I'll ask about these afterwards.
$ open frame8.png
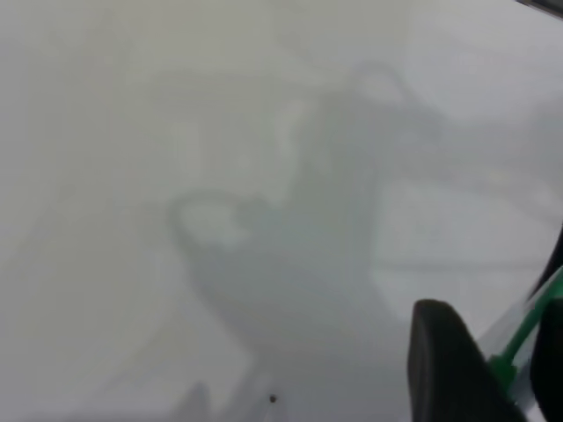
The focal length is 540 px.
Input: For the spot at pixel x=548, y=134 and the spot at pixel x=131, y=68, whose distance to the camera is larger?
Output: The spot at pixel x=548, y=134.
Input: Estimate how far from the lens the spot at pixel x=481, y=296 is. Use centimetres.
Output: 38.6 centimeters.
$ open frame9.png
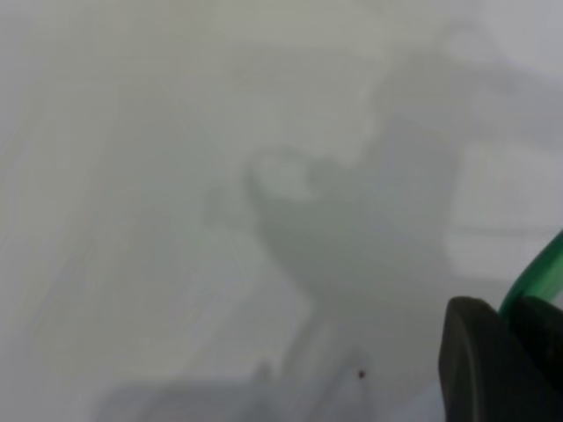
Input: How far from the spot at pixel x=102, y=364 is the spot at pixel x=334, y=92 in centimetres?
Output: 22.4 centimeters.
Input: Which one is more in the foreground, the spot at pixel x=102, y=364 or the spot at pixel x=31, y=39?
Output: The spot at pixel x=102, y=364.
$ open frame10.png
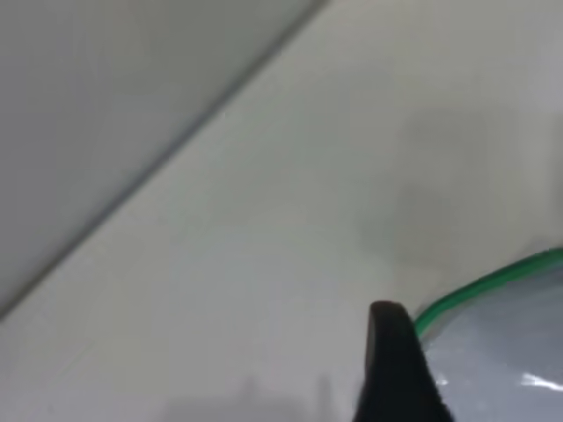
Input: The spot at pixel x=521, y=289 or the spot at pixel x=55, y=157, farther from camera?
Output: The spot at pixel x=521, y=289.
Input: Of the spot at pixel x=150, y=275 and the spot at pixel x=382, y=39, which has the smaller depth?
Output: The spot at pixel x=150, y=275.
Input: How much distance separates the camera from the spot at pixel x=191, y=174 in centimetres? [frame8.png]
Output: 35.1 centimeters.
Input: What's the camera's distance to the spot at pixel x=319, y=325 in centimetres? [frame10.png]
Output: 38.0 centimeters.
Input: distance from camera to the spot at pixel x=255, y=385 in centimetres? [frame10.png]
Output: 36.7 centimeters.
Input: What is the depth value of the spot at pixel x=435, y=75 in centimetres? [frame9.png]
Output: 38.6 centimeters.
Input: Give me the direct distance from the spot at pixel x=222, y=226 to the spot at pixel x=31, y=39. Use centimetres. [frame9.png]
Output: 17.2 centimeters.
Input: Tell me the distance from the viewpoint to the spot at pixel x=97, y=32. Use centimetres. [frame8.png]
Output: 37.0 centimeters.
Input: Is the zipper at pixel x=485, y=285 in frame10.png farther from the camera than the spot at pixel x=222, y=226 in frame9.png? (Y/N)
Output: Y.
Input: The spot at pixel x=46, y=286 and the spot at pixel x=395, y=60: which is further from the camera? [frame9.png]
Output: The spot at pixel x=395, y=60.
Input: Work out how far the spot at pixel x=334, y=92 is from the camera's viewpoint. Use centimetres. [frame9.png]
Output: 36.8 centimeters.
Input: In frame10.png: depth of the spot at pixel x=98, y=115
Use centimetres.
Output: 32.6 centimeters.
